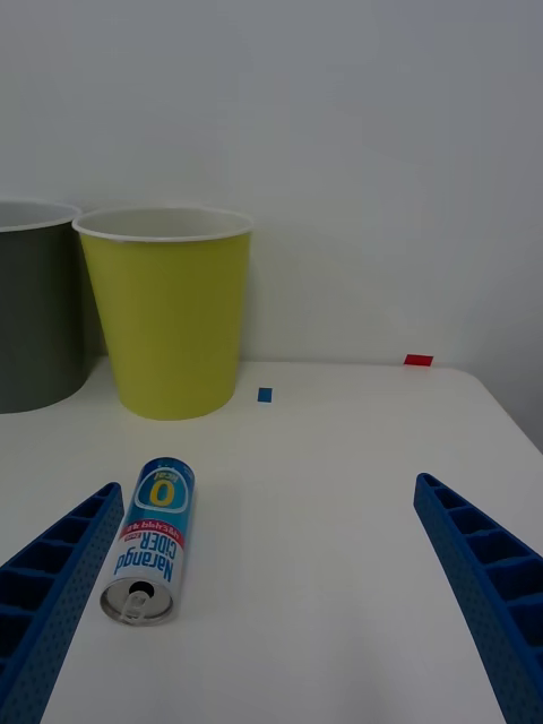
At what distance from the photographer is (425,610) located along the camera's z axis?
0.344 meters

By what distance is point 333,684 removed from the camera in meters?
0.293

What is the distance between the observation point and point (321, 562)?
379mm

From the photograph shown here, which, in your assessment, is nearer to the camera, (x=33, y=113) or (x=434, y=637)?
(x=434, y=637)

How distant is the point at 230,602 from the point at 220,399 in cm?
27.8

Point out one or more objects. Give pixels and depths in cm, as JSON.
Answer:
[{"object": "can", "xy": [147, 544], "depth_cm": 32.6}]

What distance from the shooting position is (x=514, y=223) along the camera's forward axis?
618 millimetres

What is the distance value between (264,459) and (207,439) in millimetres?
75

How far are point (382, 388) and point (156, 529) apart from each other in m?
0.416

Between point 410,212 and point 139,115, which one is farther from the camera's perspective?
point 410,212

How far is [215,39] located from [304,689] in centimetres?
63.5

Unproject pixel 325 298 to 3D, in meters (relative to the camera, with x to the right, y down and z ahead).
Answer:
(0.087, -0.101, 0.669)

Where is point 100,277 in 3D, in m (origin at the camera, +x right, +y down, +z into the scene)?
(-0.177, -0.093, 0.471)

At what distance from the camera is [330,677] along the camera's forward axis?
11.70 inches

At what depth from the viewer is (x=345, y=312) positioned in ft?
2.234

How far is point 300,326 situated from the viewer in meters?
0.691

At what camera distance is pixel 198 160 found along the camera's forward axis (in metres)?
0.571

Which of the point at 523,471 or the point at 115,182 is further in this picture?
the point at 115,182
